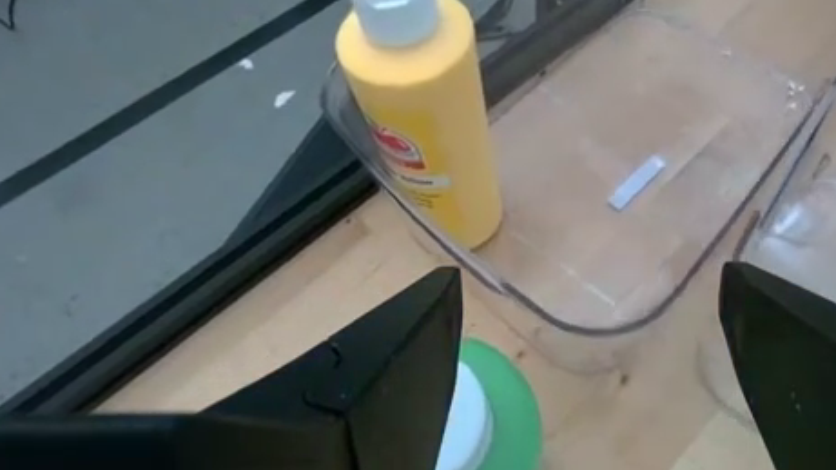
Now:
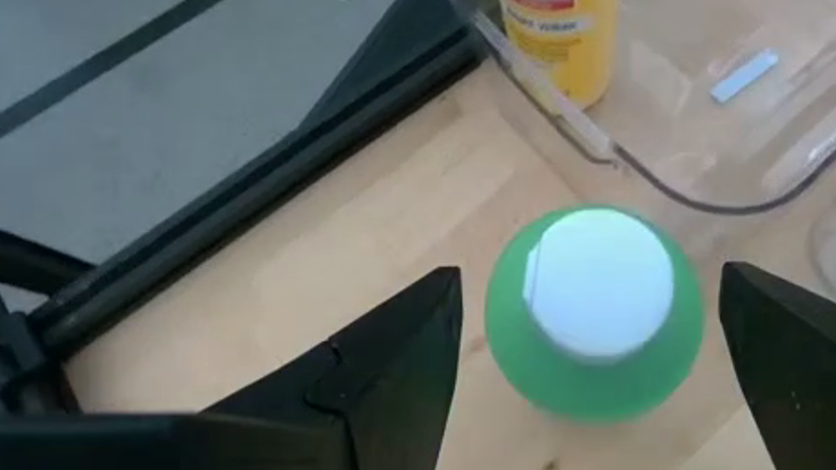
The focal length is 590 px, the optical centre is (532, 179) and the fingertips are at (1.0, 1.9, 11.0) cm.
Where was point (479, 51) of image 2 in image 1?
[380, 178]
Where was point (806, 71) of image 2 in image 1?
[686, 172]
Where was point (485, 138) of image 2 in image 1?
[389, 259]
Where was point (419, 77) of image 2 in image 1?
[324, 202]
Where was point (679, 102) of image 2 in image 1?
[576, 215]
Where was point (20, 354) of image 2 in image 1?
out of view
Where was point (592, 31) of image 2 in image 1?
[450, 188]
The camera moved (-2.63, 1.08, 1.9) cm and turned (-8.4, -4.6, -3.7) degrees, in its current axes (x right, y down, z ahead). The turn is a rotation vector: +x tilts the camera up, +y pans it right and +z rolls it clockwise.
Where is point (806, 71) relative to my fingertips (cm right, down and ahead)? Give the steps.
Match in image 1: (686, 172)
Lens distortion: small
Without the rotation = (686, 172) rotated by (8.4, 4.6, 3.7) degrees = (743, 95)
Shift in x = 743 - 806 = -63 px
Pixels from centre = 743 - 532 = 211 px
Depth = (focal length × move right - pixels from centre × move ahead) / shift = (590 × (-2.63) - 211 × 1.9) / (-63) = (-1551.7 - 400.9) / (-63) = -1952.6 / (-63) = 31.0 cm
Right of the camera = (x - centre x) × depth / focal length = (806 - 532) × 31.0 / 590 = 14.4 cm
Down from the camera = (y - centre y) × depth / focal length = (71 - 179) × 31.0 / 590 = -5.7 cm
Offset = (right, down, depth) - fingertips = (14.4, -5.7, 31.0) - (1.0, 1.9, 11.0) = (13.4, -7.6, 20.0) cm
Is that point where the fingertips would close? no
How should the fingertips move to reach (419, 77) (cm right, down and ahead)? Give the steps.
Match in image 1: (324, 202)
Lens distortion: small
Without the rotation = (324, 202) rotated by (8.4, 4.6, 3.7) degrees = (377, 104)
Shift in x = 377 - 419 = -42 px
Pixels from centre = 377 - 532 = -155 px
Depth = (focal length × move right - pixels from centre × move ahead) / shift = (590 × (-2.63) - (-155) × 1.9) / (-42) = (-1551.7 - (-294.5)) / (-42) = -1257.2 / (-42) = 29.9 cm
Right of the camera = (x - centre x) × depth / focal length = (419 - 532) × 29.9 / 590 = -5.7 cm
Down from the camera = (y - centre y) × depth / focal length = (77 - 179) × 29.9 / 590 = -5.2 cm
Offset = (right, down, depth) - fingertips = (-5.7, -5.2, 29.9) - (1.0, 1.9, 11.0) = (-6.7, -7.1, 18.9) cm
Is that point where the fingertips would close? no
